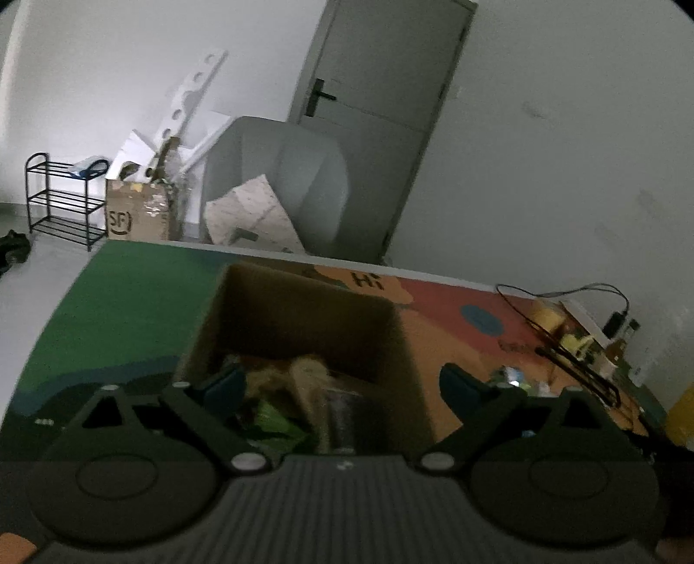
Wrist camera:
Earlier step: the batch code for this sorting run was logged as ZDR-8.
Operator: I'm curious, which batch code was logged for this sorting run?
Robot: Batch code ZDR-8
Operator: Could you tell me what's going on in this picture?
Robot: A dark gripper is in front of an open box with assorted items inside, on a colourful surface in a room with a closed door and some clutter.
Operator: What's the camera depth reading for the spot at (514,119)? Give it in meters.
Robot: 1.17
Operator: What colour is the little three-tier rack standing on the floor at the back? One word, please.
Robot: Black
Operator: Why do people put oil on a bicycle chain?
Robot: Oil reduces friction and helps keep the chain from wearing out and rusting.
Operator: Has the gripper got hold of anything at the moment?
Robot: No, it doesn't appear to be holding anything.
